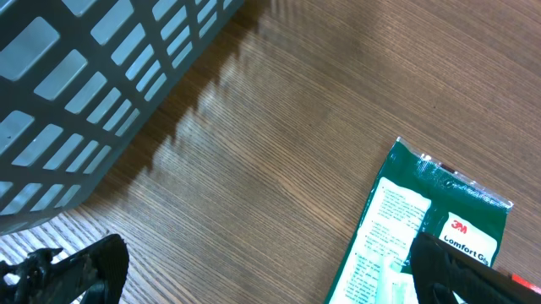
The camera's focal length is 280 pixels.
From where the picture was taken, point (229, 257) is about 10.0in away.
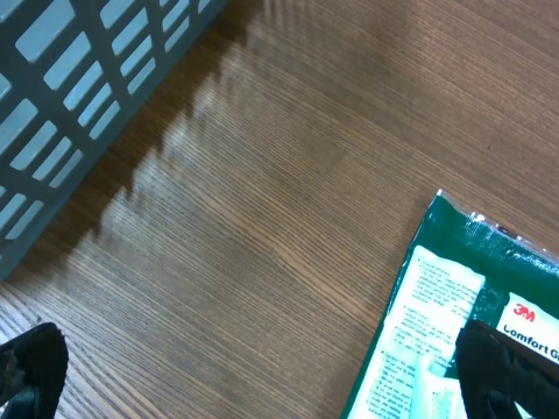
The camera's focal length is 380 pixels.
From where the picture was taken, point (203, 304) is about 10.1in away.
